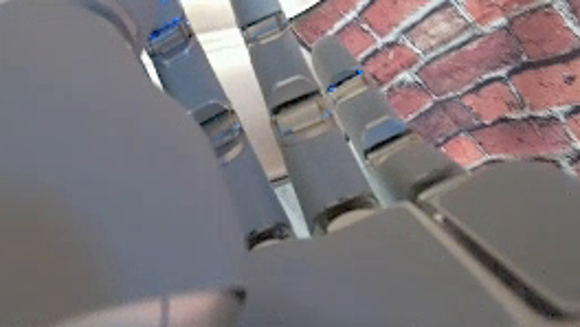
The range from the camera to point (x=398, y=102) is 940 mm.
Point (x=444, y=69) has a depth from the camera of 839 mm.
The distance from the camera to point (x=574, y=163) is 782 mm.
